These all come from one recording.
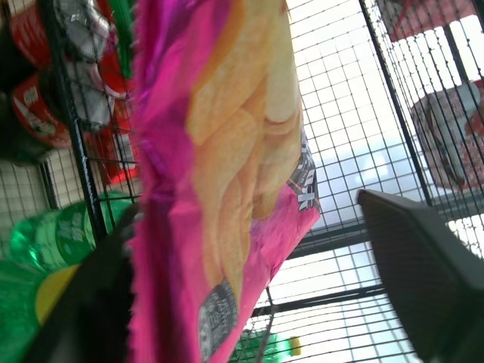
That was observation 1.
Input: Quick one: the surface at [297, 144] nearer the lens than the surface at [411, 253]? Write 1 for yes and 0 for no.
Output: 0
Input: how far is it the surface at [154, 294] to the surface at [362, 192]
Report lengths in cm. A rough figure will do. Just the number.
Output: 7
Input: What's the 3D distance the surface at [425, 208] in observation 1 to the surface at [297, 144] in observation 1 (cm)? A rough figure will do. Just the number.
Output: 6
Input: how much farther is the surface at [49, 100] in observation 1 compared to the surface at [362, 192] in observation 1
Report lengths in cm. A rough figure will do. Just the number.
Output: 13
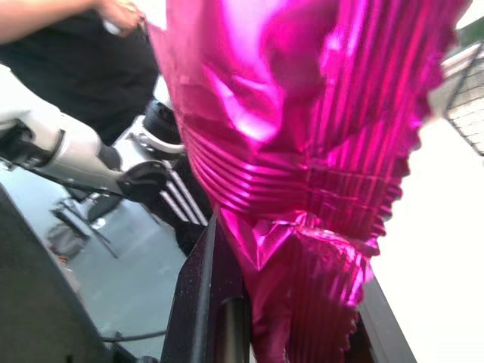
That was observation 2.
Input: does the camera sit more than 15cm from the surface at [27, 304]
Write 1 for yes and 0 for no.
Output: 1
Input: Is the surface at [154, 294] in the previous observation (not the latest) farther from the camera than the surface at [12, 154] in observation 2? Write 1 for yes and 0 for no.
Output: 0
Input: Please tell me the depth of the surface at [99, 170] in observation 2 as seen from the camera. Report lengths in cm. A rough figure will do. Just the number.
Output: 31
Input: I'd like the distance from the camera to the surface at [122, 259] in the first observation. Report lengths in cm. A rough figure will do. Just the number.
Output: 7
